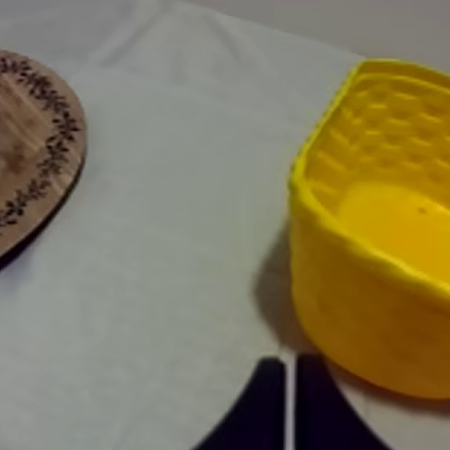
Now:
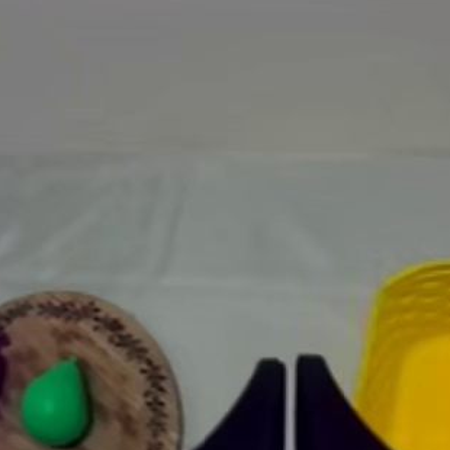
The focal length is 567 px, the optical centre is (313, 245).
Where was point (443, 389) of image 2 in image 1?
[389, 230]
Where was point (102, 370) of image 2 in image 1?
[8, 116]
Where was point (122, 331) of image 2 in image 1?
[47, 87]
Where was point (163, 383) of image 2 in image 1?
[73, 134]
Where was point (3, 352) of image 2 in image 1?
out of view
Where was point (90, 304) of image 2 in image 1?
[22, 62]
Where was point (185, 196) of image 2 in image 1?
[151, 23]
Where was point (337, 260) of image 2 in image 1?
[292, 104]
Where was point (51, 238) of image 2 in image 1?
[2, 18]
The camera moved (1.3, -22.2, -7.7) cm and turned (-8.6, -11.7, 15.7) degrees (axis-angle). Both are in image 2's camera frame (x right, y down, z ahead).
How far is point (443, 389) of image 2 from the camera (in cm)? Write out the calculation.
Same point in image 1: (389, 230)
Lens distortion: too large to triangulate
Depth by eye ≈ 46.8 cm
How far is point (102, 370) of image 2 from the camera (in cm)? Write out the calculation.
Same point in image 1: (8, 116)
Lens distortion: too large to triangulate
Depth by eye ≈ 49.6 cm
